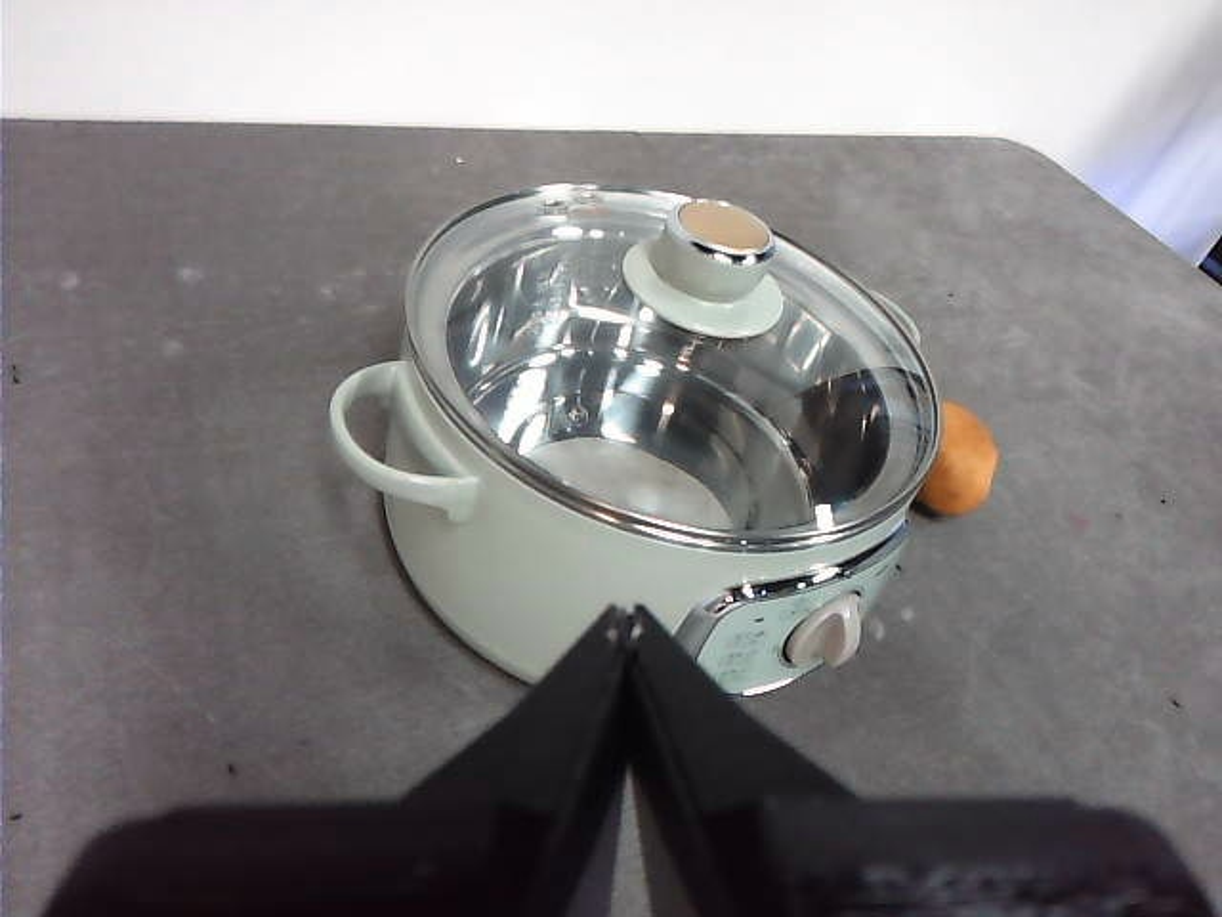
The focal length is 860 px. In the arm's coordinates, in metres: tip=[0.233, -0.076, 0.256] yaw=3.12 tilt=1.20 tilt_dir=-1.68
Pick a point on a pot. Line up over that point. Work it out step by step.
Pot: pixel (575, 554)
Where the gripper would land: below the picture
Gap right in the picture ≈ 0.009 m
Gap up in the picture ≈ 0.129 m
Picture right, in the arm's axes = (cos(yaw), sin(yaw)) = (cos(3.12), sin(3.12)) = (-1.000, 0.022)
Picture up, in the arm's axes = (-sin(yaw), cos(yaw)) = (-0.022, -1.000)
Move = gap right · picture right + gap up · picture up = 0.009 · (-1.000, 0.022) + 0.129 · (-0.022, -1.000) = (-0.012, -0.129) m
Goal = tip + move = (0.233, -0.076) + (-0.012, -0.129) = (0.221, -0.205) m
Length of the move = √((-0.012)² + (-0.129)²) = 0.130 m
Lined up before the move (within 0.02 m)? 0.130 ≥ 0.02, so no
